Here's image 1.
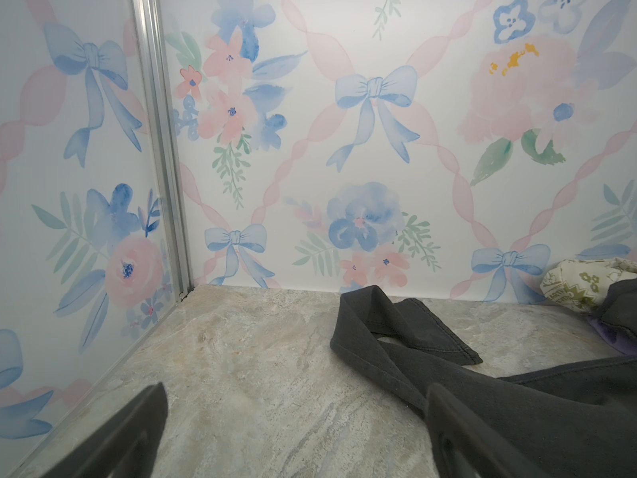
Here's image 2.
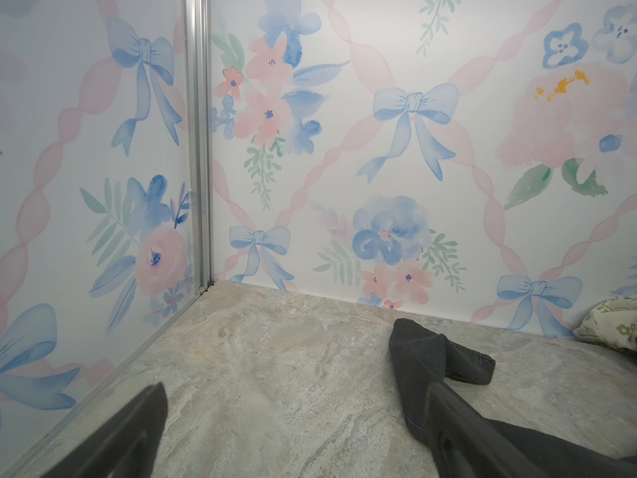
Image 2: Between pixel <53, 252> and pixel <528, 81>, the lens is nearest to pixel <53, 252>.
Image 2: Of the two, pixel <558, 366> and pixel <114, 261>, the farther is pixel <558, 366>.
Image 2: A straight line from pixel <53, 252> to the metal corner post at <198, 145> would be 315 millimeters long.
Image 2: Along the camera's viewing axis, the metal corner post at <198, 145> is 516 millimeters out.
